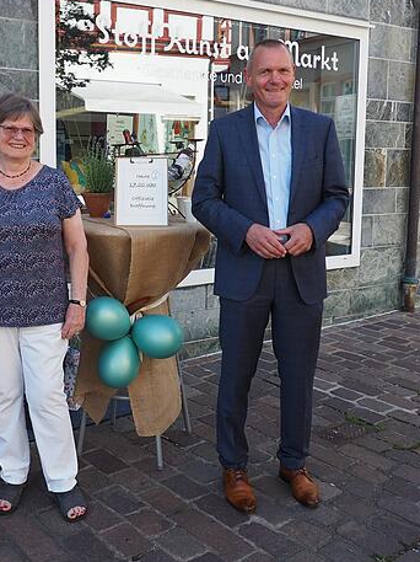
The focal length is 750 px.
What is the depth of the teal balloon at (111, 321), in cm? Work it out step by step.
Edges: (85, 321), (132, 321)
Actual span ~ 21.7 cm
Apparent span = 132 - 85 = 47 px
Distance = focal length * actual span / apparent span = 750 * 21.7 / 47 = 346.3 cm
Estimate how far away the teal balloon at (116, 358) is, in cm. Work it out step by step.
Edges: (119, 338), (119, 388)
Actual span ~ 23.7 cm
Apparent span = 388 - 338 = 50 px
Distance = focal length * actual span / apparent span = 750 * 23.7 / 50 = 355.5 cm
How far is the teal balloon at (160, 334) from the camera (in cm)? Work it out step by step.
Edges: (131, 336), (183, 336)
Actual span ~ 25.1 cm
Apparent span = 183 - 131 = 52 px
Distance = focal length * actual span / apparent span = 750 * 25.1 / 52 = 362.0 cm
